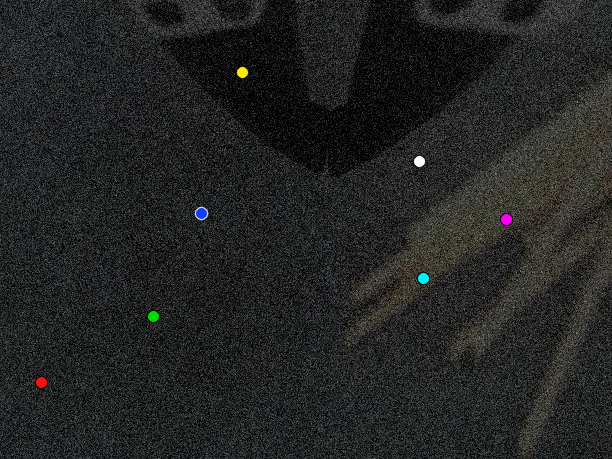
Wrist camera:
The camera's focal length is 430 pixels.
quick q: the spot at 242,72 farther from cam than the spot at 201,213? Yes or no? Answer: No
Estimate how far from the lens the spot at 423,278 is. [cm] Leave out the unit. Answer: 17.1
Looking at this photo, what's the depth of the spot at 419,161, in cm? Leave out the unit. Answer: 18.1
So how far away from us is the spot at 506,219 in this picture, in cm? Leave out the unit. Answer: 17.6
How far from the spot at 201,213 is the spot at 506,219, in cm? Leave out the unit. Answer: 12.3
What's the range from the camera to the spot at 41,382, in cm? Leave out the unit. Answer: 16.2
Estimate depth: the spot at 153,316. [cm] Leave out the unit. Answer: 16.7
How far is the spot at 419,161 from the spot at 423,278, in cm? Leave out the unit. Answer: 4.9
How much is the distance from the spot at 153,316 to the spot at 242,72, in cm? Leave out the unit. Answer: 11.1
